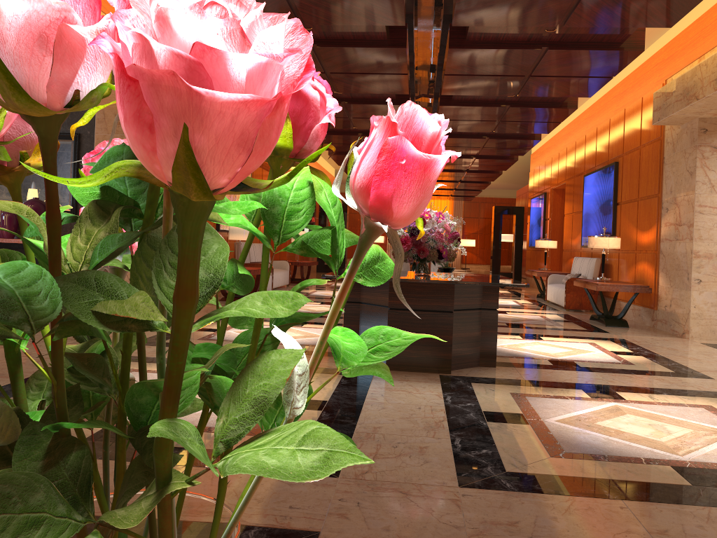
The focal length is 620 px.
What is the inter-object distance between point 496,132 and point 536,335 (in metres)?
5.64

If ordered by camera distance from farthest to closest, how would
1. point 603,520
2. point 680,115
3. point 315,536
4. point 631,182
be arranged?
point 631,182 > point 680,115 > point 603,520 > point 315,536

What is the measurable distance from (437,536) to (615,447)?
4.92 ft

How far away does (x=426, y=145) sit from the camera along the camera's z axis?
0.29 metres

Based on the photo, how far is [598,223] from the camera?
11.4 m

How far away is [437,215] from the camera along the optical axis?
18.0ft

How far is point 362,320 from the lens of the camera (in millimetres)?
5347

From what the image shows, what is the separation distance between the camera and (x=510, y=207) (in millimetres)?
20654

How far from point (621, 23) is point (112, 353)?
265 inches

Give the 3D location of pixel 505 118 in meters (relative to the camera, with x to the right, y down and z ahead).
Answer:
(2.55, -2.17, 10.73)

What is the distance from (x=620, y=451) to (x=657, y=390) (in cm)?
174

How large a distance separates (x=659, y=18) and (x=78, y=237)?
6.76 m

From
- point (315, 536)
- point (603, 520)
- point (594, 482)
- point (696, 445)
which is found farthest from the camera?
point (696, 445)

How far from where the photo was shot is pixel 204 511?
1.32 ft

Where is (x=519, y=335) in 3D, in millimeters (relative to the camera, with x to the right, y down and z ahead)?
(1904, 1082, 7320)

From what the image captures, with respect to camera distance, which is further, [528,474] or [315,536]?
[528,474]

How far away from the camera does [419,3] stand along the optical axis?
26.5 feet

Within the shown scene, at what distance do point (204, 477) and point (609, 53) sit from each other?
6.48 m

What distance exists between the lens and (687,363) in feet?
19.2

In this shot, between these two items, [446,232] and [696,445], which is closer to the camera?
[696,445]

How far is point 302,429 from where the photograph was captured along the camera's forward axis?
0.23 m

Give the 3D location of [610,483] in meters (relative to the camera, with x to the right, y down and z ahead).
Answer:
(1.10, 1.04, 2.70)

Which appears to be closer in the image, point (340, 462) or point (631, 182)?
point (340, 462)
